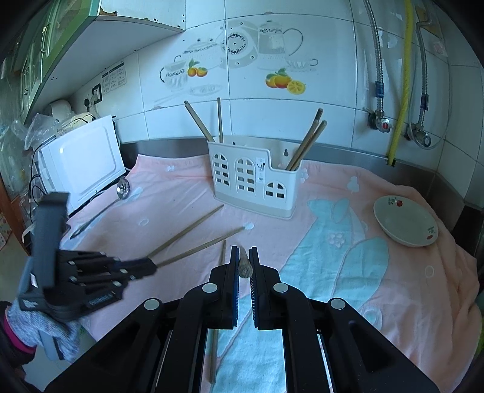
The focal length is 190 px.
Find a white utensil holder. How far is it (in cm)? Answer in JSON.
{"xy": [251, 176], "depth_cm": 35.5}
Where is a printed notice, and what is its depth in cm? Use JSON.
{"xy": [113, 79], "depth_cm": 47.3}
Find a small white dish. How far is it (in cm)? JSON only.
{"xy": [394, 216], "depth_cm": 33.5}
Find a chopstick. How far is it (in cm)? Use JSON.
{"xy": [192, 112], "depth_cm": 32.8}
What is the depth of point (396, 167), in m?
0.360
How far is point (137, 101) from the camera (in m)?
0.512
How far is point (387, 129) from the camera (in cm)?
29.0
